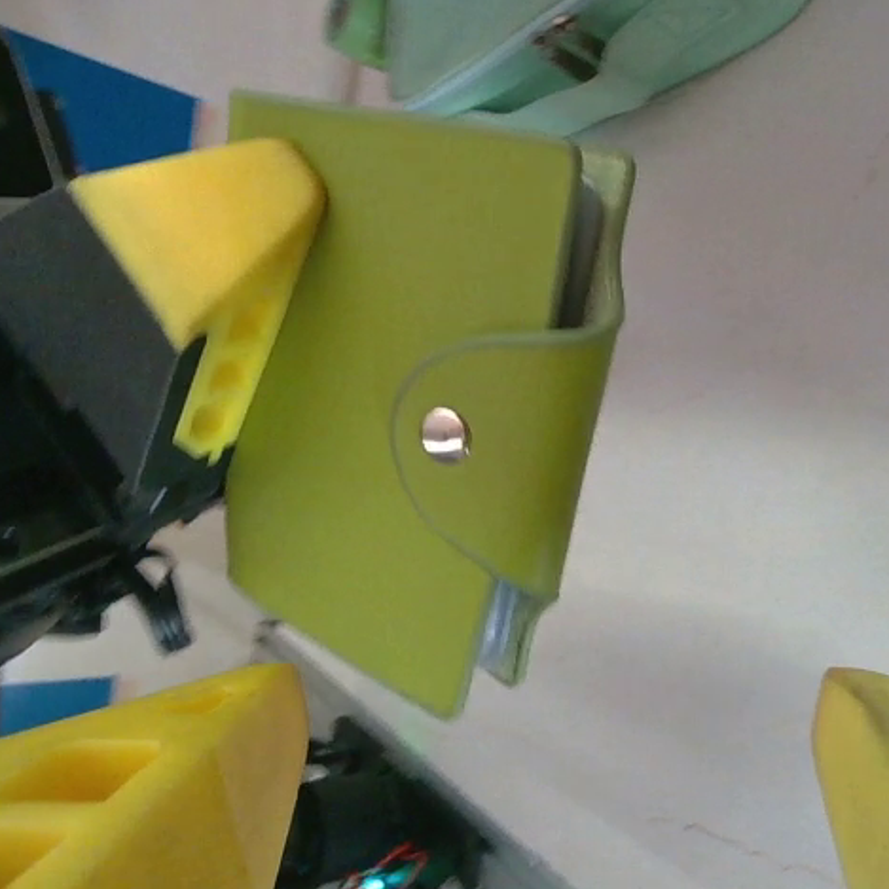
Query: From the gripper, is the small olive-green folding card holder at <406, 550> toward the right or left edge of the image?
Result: Left
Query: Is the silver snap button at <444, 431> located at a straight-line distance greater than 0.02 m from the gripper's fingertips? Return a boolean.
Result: True
